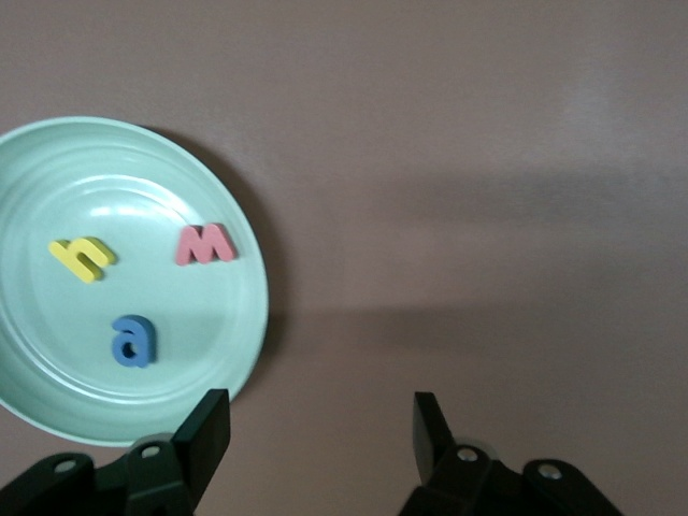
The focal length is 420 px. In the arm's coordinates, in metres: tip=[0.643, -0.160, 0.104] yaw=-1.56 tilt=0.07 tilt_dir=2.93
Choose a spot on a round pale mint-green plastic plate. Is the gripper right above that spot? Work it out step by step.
Round pale mint-green plastic plate: pixel (66, 184)
Going straight down, the gripper lands at: (334, 331)
Gap right in the image: about -0.160 m
Gap up in the image: about 0.099 m
Image right, in the arm's axes = (cos(yaw), sin(yaw)) = (cos(-1.56), sin(-1.56)) = (0.011, -1.000)
Image up, in the arm's axes = (-sin(yaw), cos(yaw)) = (1.000, 0.011)
Move = gap right * image right + gap up * image up = -0.160 * (0.011, -1.000) + 0.099 * (1.000, 0.011) = (0.097, 0.161) m
Goal = tip + move = (0.643, -0.160) + (0.097, 0.161) = (0.740, 0.001) m
Distance to move = sqrt(0.097^2 + 0.161^2) = 0.188 m
Lined up (within 0.02 m)? 0.188 >= 0.02, so no
